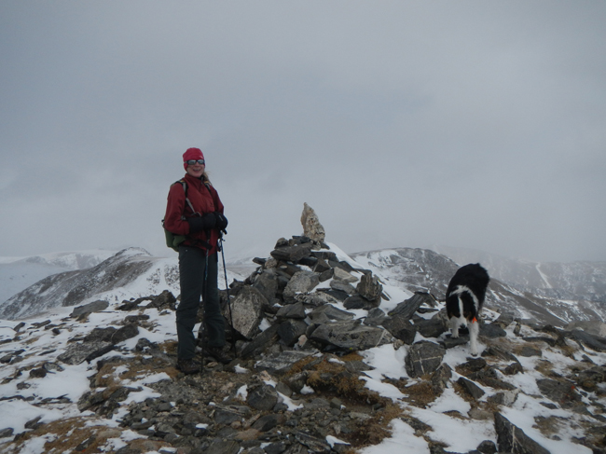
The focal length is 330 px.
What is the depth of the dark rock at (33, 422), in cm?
496.3
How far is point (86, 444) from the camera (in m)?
4.26
